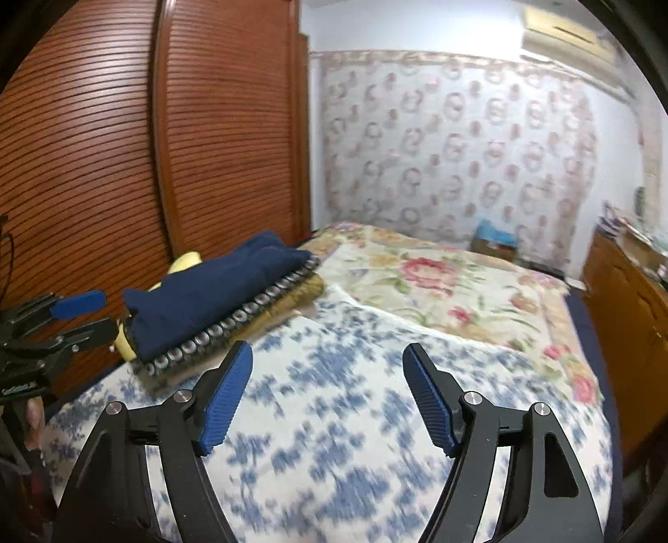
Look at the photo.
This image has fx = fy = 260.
Query: How far is the blue-flowered bedspread at x=334, y=439 from where the picture was taken?
A. 219 mm
B. 121 mm
C. 398 mm
Result: A. 219 mm
Query: From the camera, how far is point x=428, y=124?
A. 978 mm
B. 1589 mm
Result: B. 1589 mm
Query: Please report the distance between the lens and point x=348, y=164.
A. 2926 mm
B. 2022 mm
Result: B. 2022 mm
